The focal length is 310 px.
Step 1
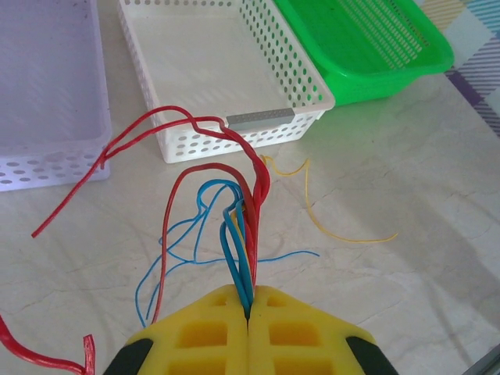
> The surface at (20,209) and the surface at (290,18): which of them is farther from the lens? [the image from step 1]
The surface at (290,18)
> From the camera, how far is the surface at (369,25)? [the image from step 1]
22.5 in
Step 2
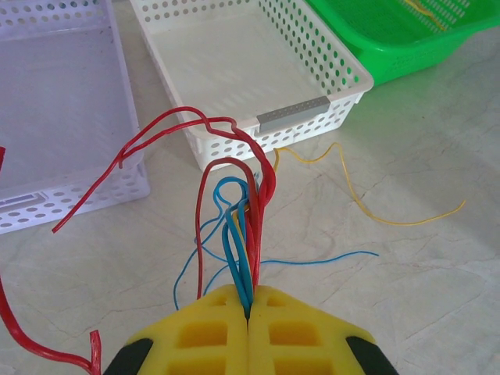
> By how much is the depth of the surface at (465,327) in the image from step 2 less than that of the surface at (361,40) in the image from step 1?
11.3 in
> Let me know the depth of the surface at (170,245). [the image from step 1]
12.5 in
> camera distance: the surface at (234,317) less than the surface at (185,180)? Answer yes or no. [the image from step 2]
Yes
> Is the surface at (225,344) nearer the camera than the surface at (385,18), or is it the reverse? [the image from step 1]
The surface at (225,344)
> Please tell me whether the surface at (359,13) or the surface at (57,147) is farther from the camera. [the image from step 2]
The surface at (359,13)
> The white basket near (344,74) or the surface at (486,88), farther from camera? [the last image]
The surface at (486,88)
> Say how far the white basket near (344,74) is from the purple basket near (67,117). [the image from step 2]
13.4 in
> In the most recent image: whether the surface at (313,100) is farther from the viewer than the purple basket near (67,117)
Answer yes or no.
No
